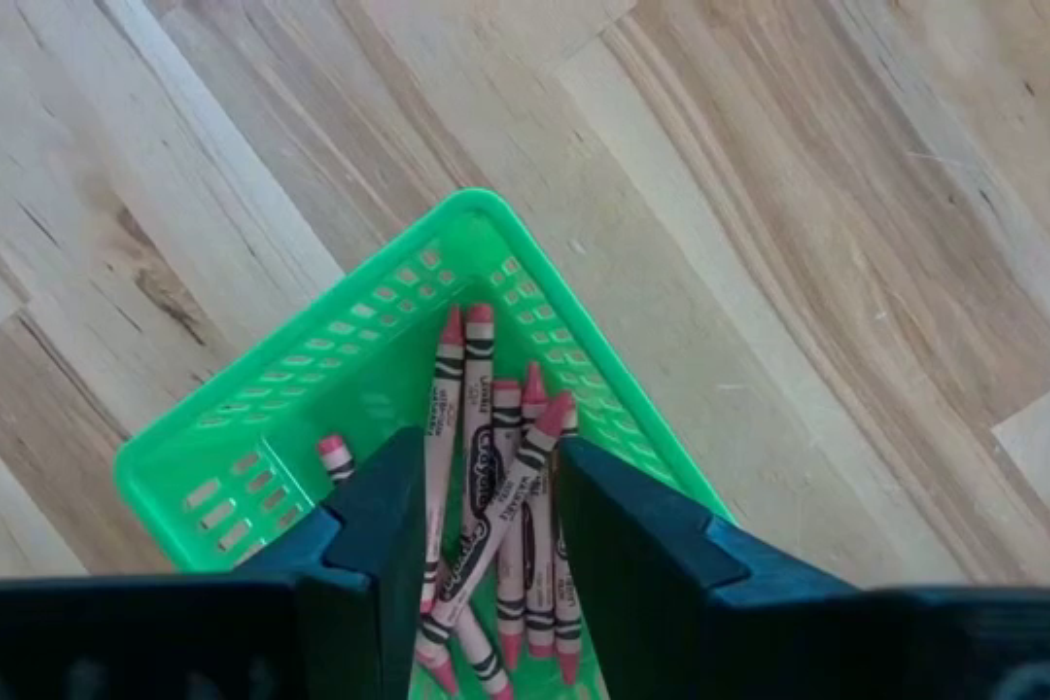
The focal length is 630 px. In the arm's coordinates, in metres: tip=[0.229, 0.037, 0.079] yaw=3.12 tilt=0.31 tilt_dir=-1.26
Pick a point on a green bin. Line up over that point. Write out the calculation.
Green bin: at (302, 457)
Going straight down, the gripper lands at: (512, 394)
Offset right in the image ~ -0.067 m
Offset up in the image ~ -0.022 m
Image right, in the arm's axes = (cos(yaw), sin(yaw)) = (cos(3.12), sin(3.12)) = (-1.000, 0.022)
Image up, in the arm's axes = (-sin(yaw), cos(yaw)) = (-0.022, -1.000)
Move = offset right * image right + offset up * image up = -0.067 * (-1.000, 0.022) + (-0.022) * (-0.022, -1.000) = (0.067, 0.021) m
Target = tip + move = (0.229, 0.037) + (0.067, 0.021) = (0.296, 0.058) m
Length of the move = sqrt(0.067**2 + 0.021**2) = 0.070 m
Already lined up (within 0.02 m)? 0.070 >= 0.02, so no
